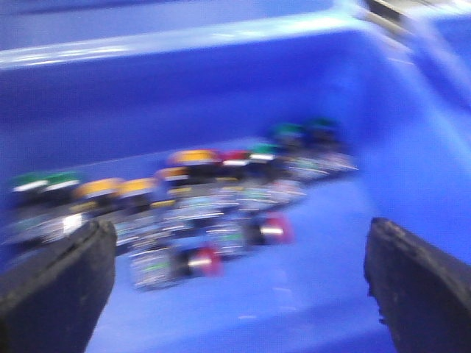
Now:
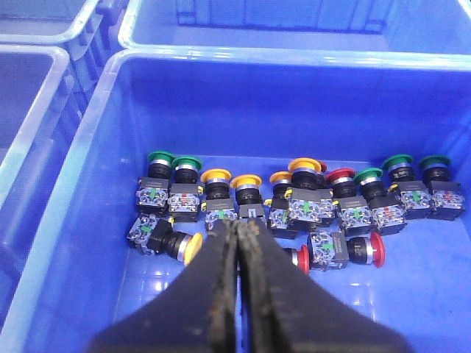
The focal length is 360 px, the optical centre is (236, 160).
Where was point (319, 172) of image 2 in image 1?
[211, 159]
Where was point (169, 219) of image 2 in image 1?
hidden
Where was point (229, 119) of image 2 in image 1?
[98, 122]
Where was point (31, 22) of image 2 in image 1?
out of view
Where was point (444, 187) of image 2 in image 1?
[333, 150]
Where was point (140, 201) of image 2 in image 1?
[10, 239]
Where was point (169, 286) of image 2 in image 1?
on the gripper
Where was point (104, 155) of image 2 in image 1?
out of view
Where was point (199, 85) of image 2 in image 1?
[46, 93]
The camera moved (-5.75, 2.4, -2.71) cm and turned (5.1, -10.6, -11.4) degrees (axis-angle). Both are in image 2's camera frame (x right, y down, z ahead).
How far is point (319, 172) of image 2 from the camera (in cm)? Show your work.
Match in image 1: (211, 159)
Lens distortion: small
With the camera's turn undone = (211, 159) rotated by (-5.1, 10.6, 11.4) degrees = (275, 193)
Shift in x = 275 − 319 = -44 px
Pixels from centre = 275 − 236 = 39 px
Depth = (focal length × move right − pixels from centre × move ahead) / shift = (360 × (-5.75) − 39 × (-2.71)) / (-44) = (-2070 − (-105.69)) / (-44) = -1964.31 / (-44) = 44.6 cm
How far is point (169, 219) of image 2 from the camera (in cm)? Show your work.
Match in image 1: hidden, so can't triangulate
Estimated depth ≈ 40.3 cm
